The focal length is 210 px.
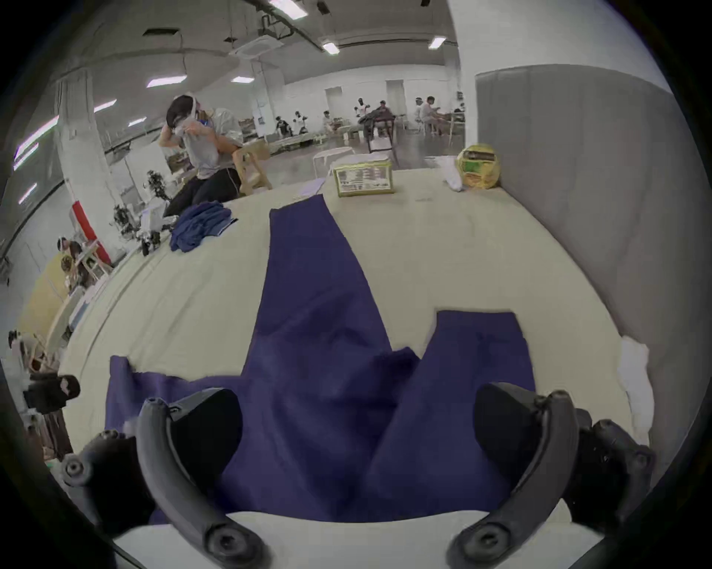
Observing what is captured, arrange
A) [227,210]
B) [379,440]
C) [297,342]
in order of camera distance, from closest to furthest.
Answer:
[379,440]
[297,342]
[227,210]

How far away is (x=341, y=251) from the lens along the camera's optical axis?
13.24 inches

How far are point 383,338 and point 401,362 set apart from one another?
3.6 cm

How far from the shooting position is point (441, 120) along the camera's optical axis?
4.530 m

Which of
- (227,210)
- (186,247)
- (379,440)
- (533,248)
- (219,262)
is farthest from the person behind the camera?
(227,210)

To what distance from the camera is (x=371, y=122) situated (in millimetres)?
2097

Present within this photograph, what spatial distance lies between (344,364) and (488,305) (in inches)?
7.29

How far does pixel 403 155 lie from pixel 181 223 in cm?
353.8

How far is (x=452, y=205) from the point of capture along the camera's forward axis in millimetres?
429

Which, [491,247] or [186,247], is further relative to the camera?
[186,247]

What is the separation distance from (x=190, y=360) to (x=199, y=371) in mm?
31

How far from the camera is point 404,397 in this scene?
167 mm

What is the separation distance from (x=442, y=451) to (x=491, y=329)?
0.138 m

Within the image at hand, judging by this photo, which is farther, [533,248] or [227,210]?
[227,210]

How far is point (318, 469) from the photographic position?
12.8 cm

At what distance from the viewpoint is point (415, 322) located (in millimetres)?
228

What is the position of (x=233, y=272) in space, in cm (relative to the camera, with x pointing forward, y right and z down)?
(35.7, -23.3, -2.4)

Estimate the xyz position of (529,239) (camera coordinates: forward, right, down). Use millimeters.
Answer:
(306, 328, -86)

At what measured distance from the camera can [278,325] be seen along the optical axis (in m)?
0.248

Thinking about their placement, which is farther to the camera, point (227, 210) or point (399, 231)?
point (227, 210)

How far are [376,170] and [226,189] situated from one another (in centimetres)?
96.0

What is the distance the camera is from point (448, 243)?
1.063ft

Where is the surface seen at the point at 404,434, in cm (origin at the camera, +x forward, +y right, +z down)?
(14.3, 3.9, 12.3)
